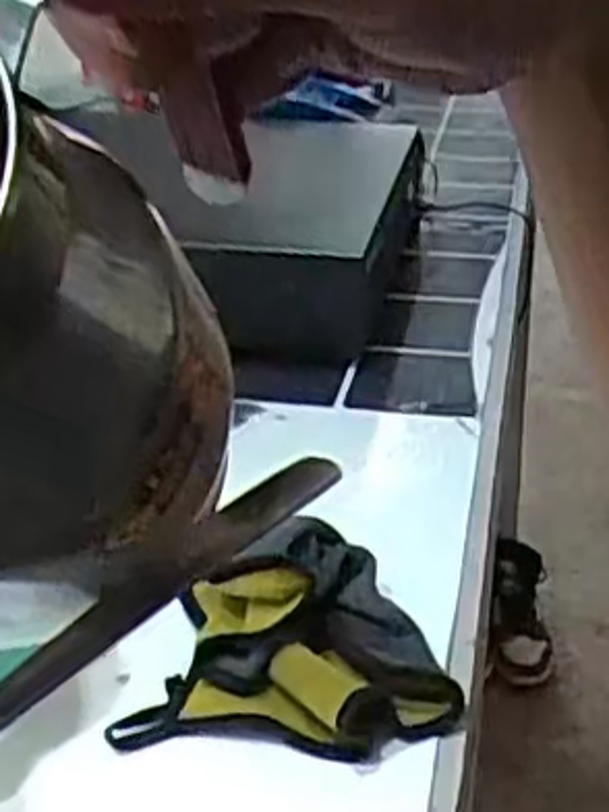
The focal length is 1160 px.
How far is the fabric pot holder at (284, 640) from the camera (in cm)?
56.4
